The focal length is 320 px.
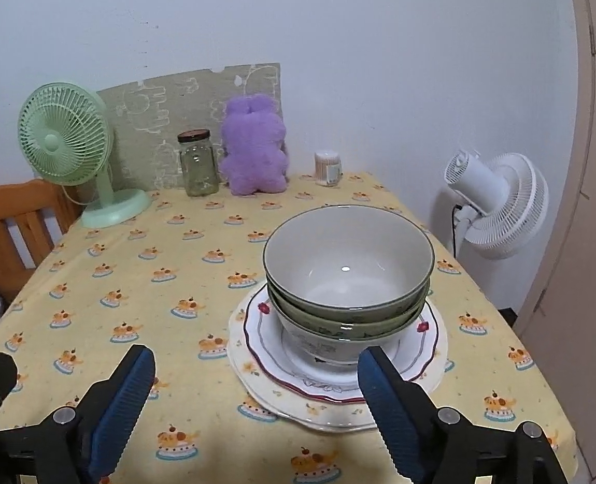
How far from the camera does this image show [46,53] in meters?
0.497

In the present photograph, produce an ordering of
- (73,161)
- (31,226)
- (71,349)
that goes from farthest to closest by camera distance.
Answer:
(31,226)
(73,161)
(71,349)

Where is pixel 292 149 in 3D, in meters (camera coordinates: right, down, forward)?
(-0.009, -0.225, 0.753)

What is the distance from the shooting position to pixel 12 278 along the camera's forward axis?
740 millimetres

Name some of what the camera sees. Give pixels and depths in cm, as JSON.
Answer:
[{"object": "plates", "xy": [304, 378], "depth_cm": 24.1}, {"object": "top bowl", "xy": [349, 253], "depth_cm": 28.0}]

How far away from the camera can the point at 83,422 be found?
2.32 inches

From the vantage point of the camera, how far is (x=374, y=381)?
0.320 feet

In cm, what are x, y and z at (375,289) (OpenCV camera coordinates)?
(6.7, 4.0, 26.6)

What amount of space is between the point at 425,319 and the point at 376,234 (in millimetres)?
93

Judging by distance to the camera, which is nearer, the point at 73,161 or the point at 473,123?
the point at 73,161

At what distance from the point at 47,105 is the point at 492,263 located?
1407 millimetres

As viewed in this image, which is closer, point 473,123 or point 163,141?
point 163,141

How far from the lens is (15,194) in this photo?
0.618 m

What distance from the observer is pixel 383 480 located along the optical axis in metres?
0.189

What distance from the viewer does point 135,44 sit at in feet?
1.829

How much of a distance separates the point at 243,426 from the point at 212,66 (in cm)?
69.4

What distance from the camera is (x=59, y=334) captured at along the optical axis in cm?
31.3

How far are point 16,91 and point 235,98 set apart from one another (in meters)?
0.598
